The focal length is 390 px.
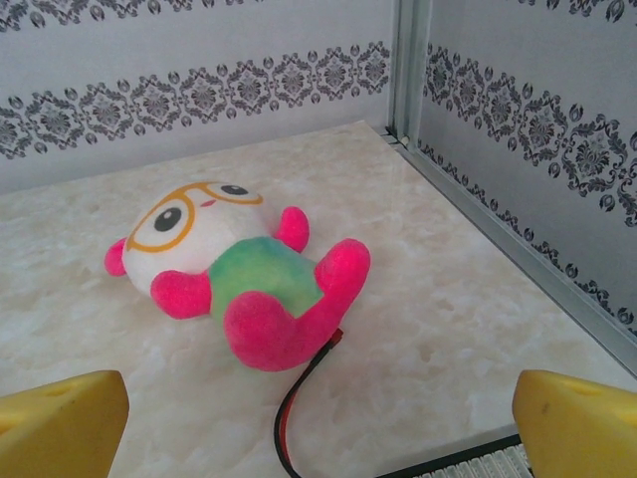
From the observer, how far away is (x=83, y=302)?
0.333m

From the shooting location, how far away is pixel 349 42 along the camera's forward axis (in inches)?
20.54

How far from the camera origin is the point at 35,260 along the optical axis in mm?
379

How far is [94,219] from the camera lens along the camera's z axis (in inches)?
16.81

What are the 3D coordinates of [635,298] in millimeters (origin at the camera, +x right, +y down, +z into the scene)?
(260, 45, 317)

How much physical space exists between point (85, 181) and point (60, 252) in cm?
14.2

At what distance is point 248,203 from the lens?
0.306 m

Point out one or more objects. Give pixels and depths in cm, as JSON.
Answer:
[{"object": "plush toy", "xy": [240, 270], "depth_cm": 25.8}]

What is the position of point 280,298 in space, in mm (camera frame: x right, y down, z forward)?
(-24, 35, 248)

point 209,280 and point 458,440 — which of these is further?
point 209,280

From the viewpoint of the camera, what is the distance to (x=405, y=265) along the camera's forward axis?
1.128 feet

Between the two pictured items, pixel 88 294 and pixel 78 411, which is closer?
pixel 78 411

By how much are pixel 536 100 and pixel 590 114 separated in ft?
0.197

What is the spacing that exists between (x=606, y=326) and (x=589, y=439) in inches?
11.65

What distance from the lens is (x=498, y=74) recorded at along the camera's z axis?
40.8 centimetres

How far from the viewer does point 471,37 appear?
1.421 ft

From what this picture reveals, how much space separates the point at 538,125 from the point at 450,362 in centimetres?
25.2

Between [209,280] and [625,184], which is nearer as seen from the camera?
[209,280]
